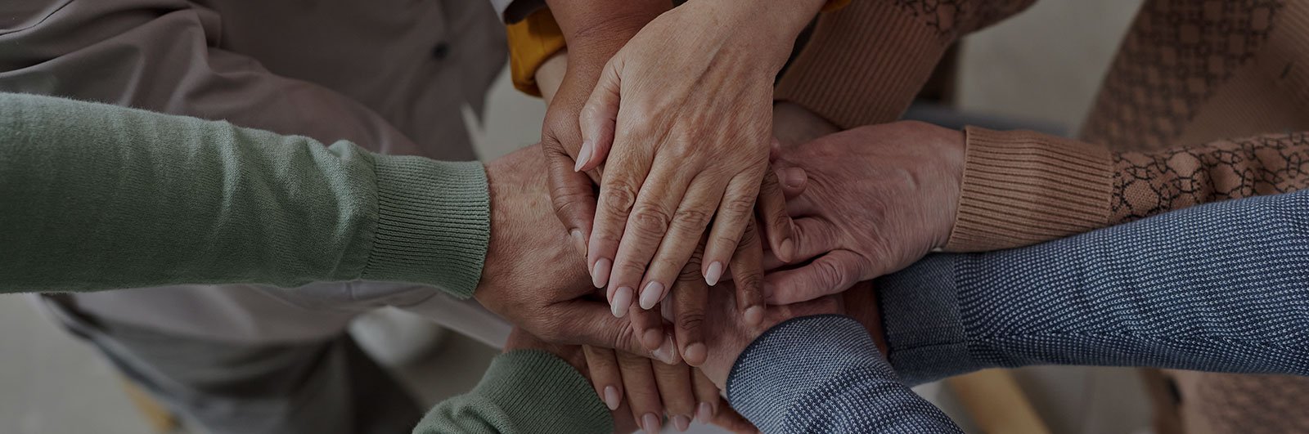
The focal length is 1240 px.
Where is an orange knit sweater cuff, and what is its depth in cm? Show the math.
Pixel: (1029, 190)
Edges: (960, 203), (1112, 174)
Size in pixels = sqrt((1112 - 960)^2 + (203 - 174)^2) = 155 px
Actual size ≈ 8.5 cm
Depth = focal length * actual size / size in pixels = 1240 * 8.5 / 155 = 68.0 cm
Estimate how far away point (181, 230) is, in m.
0.573
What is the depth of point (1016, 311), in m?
0.664
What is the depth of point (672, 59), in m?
0.641
